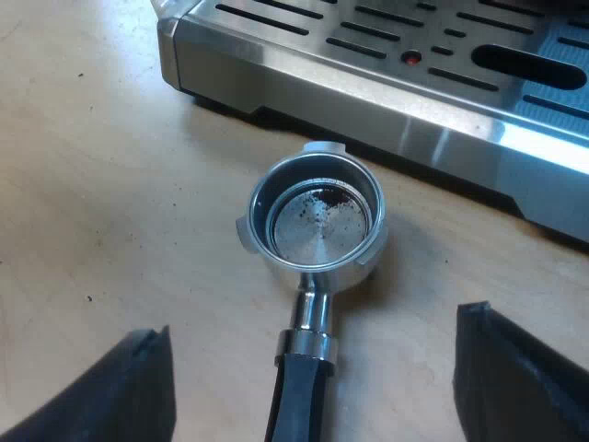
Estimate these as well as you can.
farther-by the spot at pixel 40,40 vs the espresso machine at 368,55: 144 millimetres.
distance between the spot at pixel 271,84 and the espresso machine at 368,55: 56 millimetres.
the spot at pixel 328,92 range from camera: 299 millimetres.
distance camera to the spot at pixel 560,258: 281 millimetres.
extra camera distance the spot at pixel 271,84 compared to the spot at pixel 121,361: 226 millimetres.
